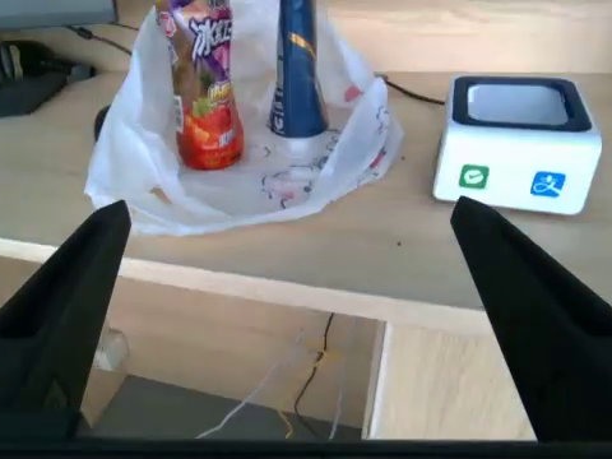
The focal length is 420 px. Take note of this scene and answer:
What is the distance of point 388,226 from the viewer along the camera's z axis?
1.023 feet

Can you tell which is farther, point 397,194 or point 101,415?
point 101,415

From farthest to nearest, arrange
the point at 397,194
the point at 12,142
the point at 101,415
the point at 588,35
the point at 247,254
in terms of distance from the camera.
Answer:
the point at 101,415
the point at 588,35
the point at 12,142
the point at 397,194
the point at 247,254

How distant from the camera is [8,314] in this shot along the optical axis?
0.072 m

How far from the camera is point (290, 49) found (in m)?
0.329

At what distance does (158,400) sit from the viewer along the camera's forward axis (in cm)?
116.5

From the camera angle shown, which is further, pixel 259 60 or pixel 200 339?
pixel 200 339

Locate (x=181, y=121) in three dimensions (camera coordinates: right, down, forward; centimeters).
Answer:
(-11.5, -9.8, 36.7)

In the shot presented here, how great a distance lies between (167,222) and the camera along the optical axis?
26.9 centimetres

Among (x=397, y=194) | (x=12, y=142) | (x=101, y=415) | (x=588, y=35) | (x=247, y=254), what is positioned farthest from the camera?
(x=101, y=415)

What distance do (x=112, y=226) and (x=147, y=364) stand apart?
4.333ft

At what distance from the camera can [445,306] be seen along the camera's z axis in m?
0.255

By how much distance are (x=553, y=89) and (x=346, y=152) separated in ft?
0.557

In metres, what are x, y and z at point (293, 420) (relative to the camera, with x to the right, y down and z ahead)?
(-0.038, 0.528, 1.140)

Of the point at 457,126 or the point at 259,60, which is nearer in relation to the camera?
the point at 457,126

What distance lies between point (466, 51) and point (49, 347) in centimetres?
67.9

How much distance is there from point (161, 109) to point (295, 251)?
194 mm

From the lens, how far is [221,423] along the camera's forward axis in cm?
111.8

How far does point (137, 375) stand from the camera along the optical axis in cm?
123.1

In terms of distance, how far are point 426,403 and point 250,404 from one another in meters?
0.959

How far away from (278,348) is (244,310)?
0.160 meters

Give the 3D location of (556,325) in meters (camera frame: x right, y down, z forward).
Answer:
(0.049, 0.019, 0.088)

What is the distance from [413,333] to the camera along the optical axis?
27.2cm
